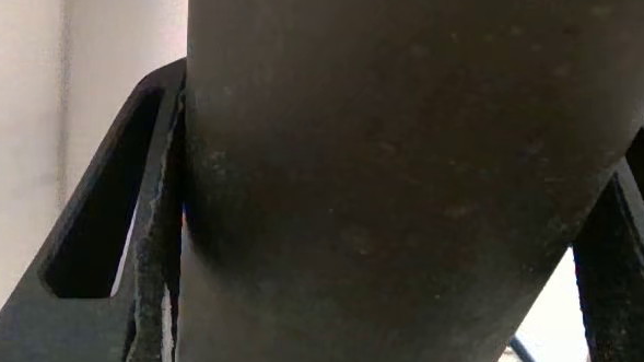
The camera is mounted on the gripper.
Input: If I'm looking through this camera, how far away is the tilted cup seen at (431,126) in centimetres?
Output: 7.7 cm
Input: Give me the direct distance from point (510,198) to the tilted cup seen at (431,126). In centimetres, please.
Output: 1.6 cm
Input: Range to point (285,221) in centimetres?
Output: 9.3 cm
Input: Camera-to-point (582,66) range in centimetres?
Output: 7.3 cm
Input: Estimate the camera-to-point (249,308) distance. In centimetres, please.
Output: 10.8 cm
